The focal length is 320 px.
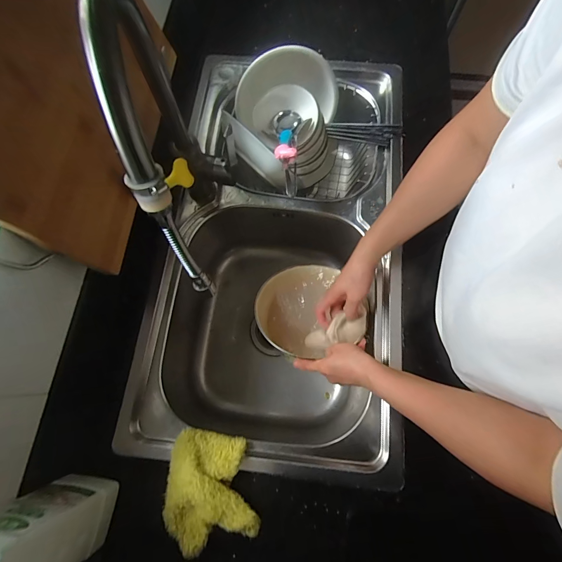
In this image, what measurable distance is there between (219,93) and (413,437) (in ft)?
2.29

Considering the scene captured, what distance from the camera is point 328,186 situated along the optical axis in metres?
0.70

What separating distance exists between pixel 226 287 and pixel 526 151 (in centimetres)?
56.5

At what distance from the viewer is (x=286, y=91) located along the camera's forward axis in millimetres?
549

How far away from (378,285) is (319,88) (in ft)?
1.29

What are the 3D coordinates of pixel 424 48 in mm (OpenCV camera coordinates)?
(597, -963, 1325)

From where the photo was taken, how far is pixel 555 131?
221 millimetres

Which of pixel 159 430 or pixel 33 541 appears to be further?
pixel 159 430

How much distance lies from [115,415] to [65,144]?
53.5 cm

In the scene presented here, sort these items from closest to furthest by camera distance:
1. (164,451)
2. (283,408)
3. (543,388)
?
(543,388)
(164,451)
(283,408)

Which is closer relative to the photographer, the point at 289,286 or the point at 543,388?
the point at 543,388

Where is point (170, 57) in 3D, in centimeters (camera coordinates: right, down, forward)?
(-18.3, -36.8, 52.7)

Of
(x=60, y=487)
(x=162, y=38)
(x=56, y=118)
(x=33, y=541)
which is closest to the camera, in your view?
(x=33, y=541)

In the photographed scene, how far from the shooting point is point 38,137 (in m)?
0.33

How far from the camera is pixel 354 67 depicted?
65.7 centimetres

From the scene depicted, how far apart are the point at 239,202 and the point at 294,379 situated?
37.3 cm

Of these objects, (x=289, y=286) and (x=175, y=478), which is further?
(x=289, y=286)

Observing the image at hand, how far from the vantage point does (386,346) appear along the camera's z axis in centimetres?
50.0

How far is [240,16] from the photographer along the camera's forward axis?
2.917ft

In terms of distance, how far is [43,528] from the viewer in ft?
0.99

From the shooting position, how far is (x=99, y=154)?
1.269 feet

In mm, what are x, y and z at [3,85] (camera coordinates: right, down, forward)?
(-257, -181, 295)

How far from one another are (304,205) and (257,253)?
6.87 inches
